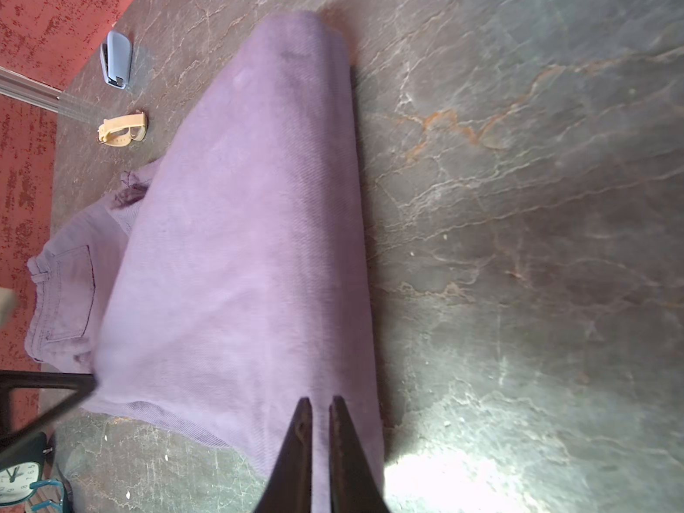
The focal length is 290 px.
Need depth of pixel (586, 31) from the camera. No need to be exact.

approximately 13 centimeters

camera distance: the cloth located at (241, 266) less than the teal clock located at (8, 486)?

yes

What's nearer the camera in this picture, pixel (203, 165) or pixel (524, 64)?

pixel (524, 64)

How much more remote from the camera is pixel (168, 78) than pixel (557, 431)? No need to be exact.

approximately 19 centimeters

